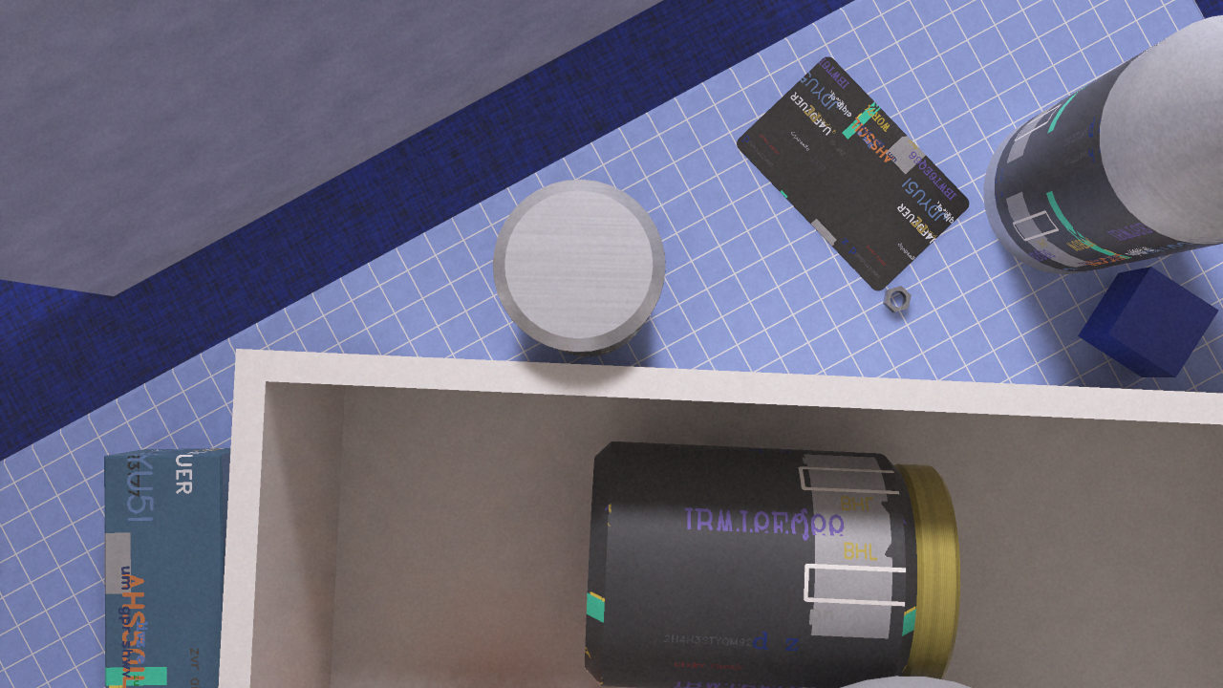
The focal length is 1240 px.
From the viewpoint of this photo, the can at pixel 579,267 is 0.376 m away.
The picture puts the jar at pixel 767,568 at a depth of 0.416 m.
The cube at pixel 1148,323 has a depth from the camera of 0.478 m.
